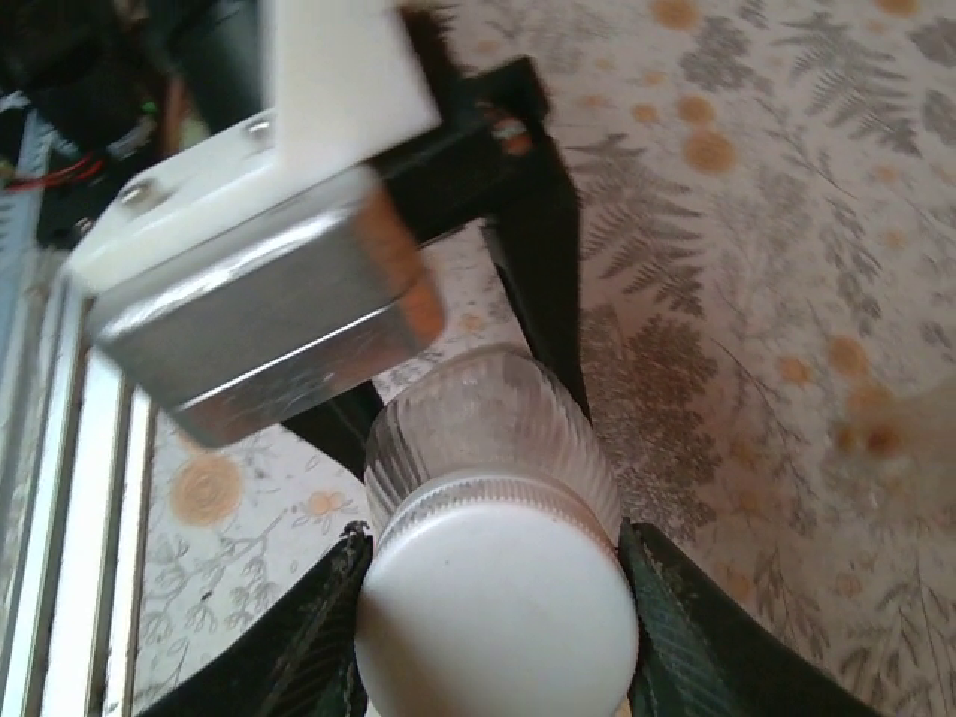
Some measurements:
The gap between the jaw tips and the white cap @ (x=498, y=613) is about 1.5 centimetres.
